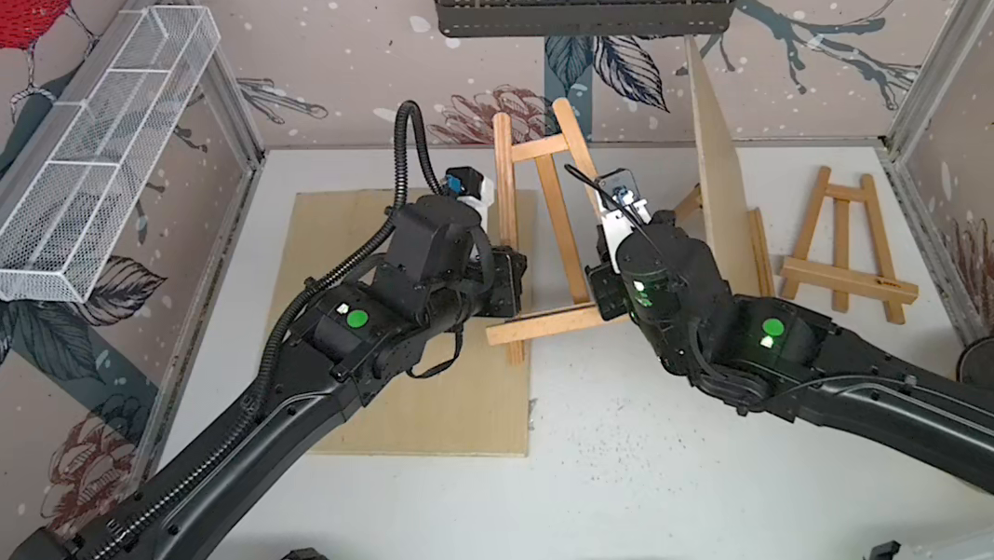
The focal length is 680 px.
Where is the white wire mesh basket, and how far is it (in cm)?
(48, 250), 70.6 cm
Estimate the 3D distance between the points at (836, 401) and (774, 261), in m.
0.57
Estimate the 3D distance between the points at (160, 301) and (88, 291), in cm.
34.8
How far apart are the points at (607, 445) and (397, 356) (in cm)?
46.4
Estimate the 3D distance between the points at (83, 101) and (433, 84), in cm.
52.8
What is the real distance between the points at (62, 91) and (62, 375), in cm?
33.5
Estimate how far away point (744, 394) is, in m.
0.50
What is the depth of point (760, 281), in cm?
98.2
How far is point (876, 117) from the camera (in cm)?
121.8
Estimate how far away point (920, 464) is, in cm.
47.9
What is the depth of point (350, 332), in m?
0.50
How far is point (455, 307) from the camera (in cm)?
59.7
